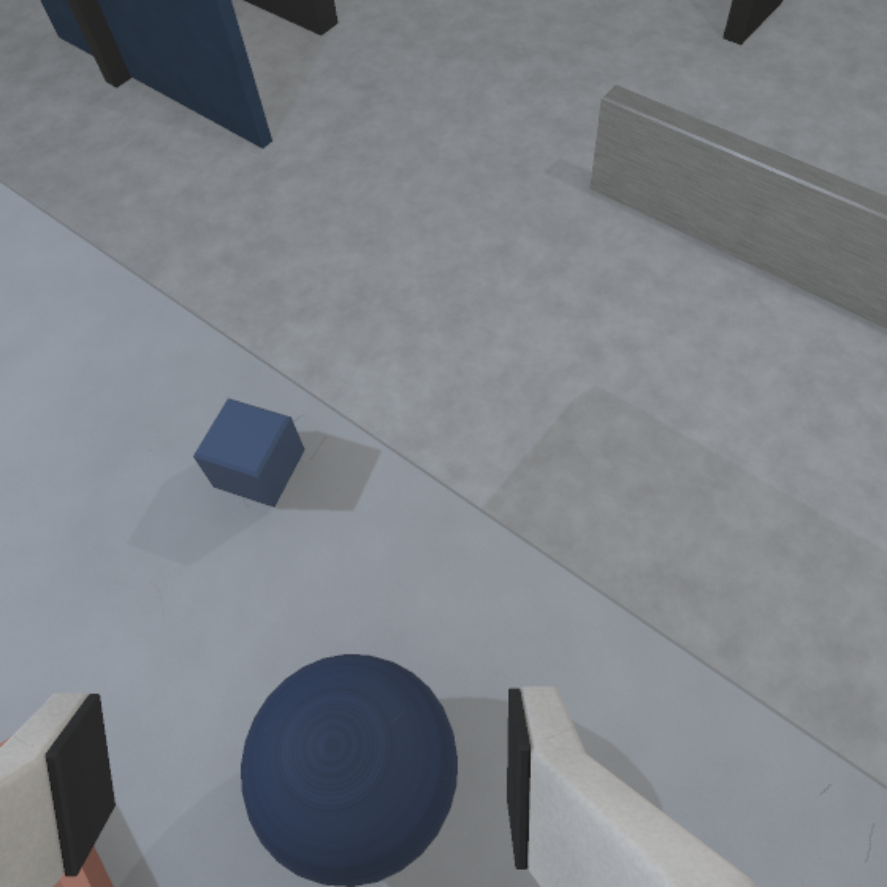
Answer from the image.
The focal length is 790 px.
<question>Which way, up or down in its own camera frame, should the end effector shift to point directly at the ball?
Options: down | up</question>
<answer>down</answer>
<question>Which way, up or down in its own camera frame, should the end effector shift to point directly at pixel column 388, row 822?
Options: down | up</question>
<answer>down</answer>
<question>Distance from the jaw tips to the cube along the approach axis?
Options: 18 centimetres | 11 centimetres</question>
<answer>18 centimetres</answer>
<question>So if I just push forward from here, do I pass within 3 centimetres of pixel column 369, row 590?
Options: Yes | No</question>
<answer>No</answer>
